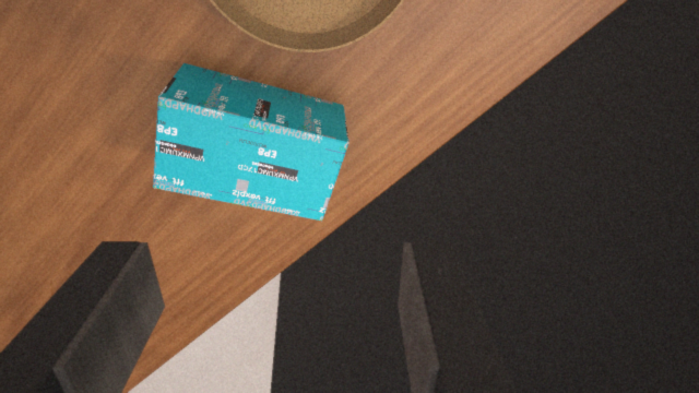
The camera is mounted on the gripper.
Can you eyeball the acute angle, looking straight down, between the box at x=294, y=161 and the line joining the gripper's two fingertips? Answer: 17°.
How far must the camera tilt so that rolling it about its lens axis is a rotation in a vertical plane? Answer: 54°.
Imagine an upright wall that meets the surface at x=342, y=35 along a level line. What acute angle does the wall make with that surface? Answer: 13°.
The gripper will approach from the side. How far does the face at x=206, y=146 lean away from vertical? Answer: 90°.
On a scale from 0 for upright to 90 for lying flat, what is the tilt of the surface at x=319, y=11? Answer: 90°.
